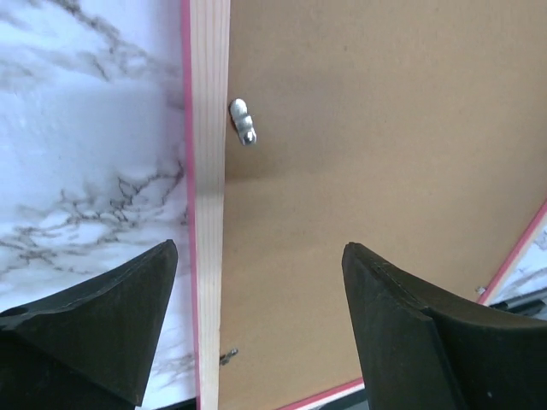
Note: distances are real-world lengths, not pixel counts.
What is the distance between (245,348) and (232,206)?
0.448 feet

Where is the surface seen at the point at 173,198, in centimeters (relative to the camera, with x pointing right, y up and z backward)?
(-5.3, 0.5, -17.3)

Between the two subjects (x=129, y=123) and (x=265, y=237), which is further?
(x=265, y=237)

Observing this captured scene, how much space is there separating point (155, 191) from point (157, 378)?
0.553 ft

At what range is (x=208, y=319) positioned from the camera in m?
0.222

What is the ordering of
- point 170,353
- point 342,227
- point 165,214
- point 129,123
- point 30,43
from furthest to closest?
point 170,353 > point 342,227 > point 165,214 > point 129,123 > point 30,43

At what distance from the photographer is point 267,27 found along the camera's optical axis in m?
0.139

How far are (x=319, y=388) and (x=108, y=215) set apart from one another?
299 millimetres

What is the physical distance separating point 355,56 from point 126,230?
0.470 ft

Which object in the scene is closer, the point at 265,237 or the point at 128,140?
the point at 128,140

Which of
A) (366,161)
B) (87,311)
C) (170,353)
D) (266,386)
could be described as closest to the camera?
(87,311)

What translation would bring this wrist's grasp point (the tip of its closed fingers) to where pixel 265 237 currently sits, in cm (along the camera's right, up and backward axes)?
(0.0, 0.2, -5.3)

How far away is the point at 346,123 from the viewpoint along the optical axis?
17.9 centimetres

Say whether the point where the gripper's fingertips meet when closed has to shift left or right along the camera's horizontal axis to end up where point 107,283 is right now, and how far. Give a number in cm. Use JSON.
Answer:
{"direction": "left", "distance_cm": 4.2}

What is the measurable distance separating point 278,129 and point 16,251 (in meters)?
0.138

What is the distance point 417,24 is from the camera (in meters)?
0.162

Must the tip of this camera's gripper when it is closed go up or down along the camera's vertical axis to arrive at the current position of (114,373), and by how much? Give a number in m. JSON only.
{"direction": "down", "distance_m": 0.026}

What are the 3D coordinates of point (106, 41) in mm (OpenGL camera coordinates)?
(-64, 63, -125)

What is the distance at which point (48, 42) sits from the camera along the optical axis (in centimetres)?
11.8

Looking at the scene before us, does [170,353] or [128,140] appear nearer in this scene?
[128,140]

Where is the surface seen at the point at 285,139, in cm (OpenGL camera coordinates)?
(0.5, 3.5, -17.1)

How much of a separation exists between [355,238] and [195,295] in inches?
4.53

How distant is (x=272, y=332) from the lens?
0.863ft

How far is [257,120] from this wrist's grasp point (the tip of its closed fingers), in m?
0.062

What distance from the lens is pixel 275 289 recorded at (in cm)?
23.5

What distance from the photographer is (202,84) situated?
138mm

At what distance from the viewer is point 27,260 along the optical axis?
0.162 metres
